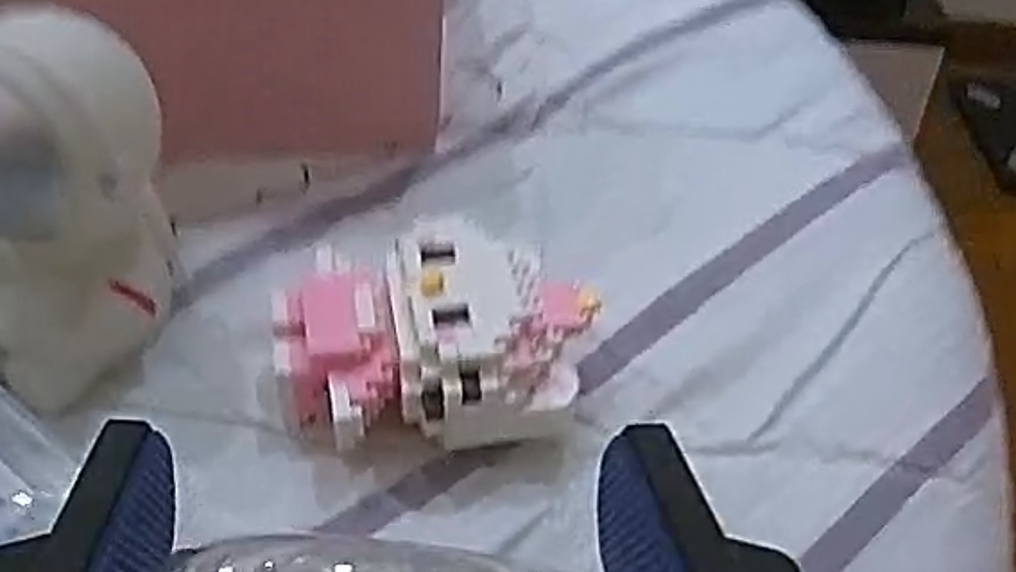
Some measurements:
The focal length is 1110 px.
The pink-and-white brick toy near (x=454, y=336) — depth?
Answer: 18.5 cm
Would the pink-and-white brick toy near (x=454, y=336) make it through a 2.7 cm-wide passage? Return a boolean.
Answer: false
